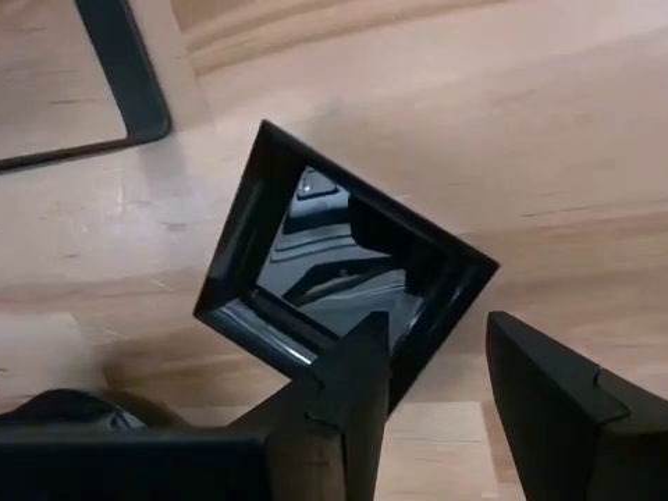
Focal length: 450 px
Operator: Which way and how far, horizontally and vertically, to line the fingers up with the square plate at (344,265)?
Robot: 1.0 in left; 0.3 in up
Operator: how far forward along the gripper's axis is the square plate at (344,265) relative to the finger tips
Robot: 0.8 in
